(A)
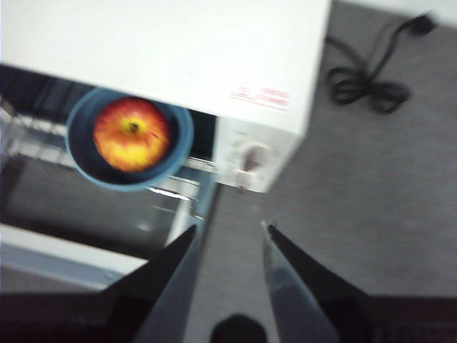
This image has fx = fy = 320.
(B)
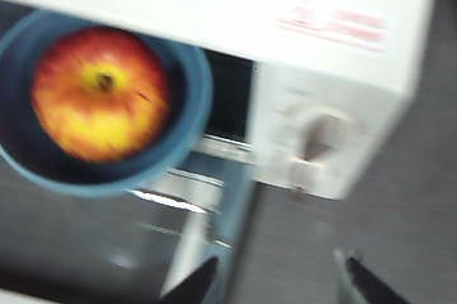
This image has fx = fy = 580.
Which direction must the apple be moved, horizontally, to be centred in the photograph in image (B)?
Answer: right
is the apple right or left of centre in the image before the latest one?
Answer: left
